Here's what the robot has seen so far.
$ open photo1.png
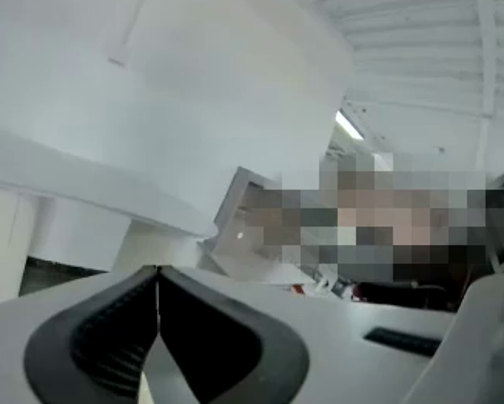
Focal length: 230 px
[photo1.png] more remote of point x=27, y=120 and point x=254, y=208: Point x=254, y=208.
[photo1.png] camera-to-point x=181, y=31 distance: 0.961 m.
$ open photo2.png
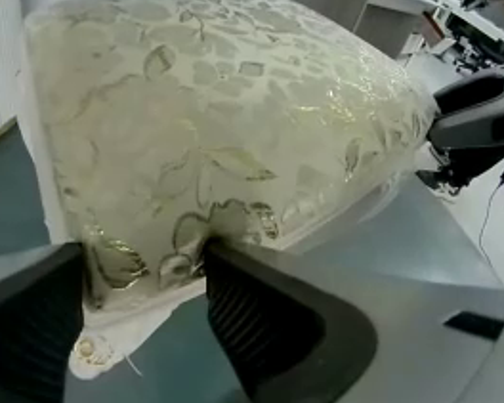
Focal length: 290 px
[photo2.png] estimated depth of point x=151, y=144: 0.100 m.
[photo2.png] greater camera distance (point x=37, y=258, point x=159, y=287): Point x=159, y=287.
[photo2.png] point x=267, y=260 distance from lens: 0.091 m.
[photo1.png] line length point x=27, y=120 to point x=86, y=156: 0.339 m.
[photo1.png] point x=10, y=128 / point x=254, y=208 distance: 1.561 m.
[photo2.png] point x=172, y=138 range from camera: 0.103 m.
